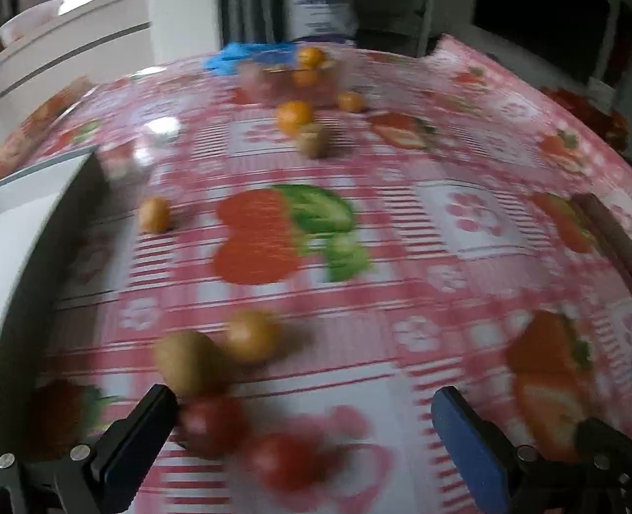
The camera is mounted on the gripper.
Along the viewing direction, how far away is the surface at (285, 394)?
Depth: 98 mm.
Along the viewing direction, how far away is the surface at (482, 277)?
Depth: 138 mm.
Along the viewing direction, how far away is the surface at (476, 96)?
Depth: 368 mm.
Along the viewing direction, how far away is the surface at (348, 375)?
Depth: 104 mm.
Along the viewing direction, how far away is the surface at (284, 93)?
Depth: 241 mm.
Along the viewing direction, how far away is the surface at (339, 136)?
Depth: 222 mm.
